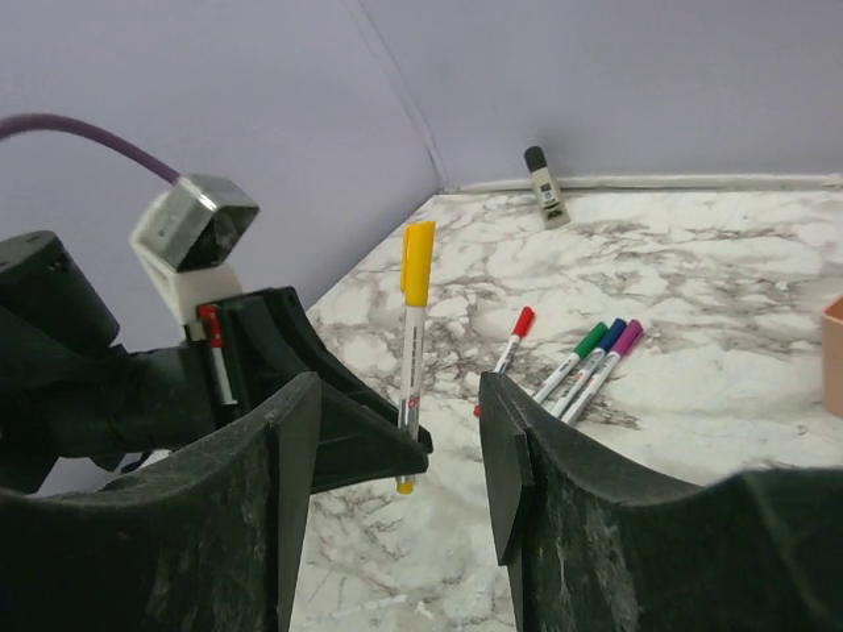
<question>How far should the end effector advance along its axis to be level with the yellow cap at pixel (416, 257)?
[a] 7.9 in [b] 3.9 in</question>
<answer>b</answer>
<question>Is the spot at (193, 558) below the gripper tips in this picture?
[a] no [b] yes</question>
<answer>b</answer>
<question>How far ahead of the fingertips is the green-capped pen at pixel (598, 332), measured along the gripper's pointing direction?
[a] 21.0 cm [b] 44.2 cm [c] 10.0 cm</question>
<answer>a</answer>
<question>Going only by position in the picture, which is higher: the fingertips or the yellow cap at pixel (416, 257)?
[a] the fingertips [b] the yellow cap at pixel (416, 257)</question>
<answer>b</answer>
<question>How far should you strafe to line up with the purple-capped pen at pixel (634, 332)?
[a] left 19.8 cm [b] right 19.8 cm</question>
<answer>b</answer>
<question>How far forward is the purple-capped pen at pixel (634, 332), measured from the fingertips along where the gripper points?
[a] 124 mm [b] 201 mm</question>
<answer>b</answer>
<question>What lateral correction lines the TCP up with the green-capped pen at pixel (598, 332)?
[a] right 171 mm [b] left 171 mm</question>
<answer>a</answer>
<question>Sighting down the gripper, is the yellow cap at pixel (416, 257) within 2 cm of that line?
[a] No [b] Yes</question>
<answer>a</answer>
